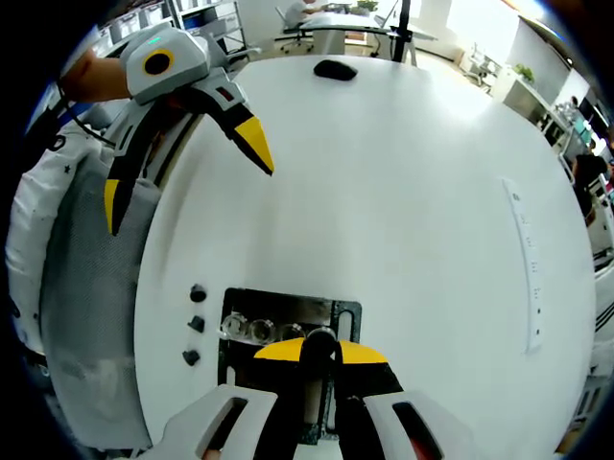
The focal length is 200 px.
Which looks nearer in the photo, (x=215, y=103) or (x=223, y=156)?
(x=215, y=103)

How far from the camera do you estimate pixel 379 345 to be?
0.581 feet

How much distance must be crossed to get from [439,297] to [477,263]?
0.076m

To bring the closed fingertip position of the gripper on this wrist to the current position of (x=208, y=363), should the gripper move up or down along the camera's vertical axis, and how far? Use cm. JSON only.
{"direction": "down", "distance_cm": 6.7}

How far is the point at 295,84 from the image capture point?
1.069ft

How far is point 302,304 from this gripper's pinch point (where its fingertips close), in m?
0.034

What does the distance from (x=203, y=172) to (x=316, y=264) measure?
0.709ft

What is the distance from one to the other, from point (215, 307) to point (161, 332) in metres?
0.095

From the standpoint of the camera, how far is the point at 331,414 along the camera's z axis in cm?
14.5

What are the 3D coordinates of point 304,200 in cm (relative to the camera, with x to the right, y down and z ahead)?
(-1.4, -5.2, 23.0)

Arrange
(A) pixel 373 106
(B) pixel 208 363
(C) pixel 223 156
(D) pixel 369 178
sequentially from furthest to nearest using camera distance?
(A) pixel 373 106 → (C) pixel 223 156 → (D) pixel 369 178 → (B) pixel 208 363

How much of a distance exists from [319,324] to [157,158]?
192.6 cm

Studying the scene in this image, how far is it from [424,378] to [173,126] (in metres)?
2.323

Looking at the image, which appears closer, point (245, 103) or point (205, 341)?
point (245, 103)

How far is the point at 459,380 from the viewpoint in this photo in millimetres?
154

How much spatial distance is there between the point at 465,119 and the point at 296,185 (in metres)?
0.412

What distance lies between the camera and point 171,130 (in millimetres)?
1330

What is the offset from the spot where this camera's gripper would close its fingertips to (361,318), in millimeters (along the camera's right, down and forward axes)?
(38, 7, 57)

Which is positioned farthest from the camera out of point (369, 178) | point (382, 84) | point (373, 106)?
point (382, 84)

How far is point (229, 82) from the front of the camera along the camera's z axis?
0.412ft

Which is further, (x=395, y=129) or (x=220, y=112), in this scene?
(x=395, y=129)

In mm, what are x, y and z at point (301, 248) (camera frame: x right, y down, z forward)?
(-16, 3, 211)

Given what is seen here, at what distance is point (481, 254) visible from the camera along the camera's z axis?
0.201 metres

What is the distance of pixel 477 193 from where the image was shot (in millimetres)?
230

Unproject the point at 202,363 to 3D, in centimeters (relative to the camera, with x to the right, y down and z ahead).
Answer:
(-12.6, 13.1, 17.3)

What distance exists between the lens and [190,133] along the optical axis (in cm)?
135.1

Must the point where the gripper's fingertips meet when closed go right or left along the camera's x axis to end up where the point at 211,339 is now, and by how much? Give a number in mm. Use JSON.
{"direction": "left", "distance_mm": 117}
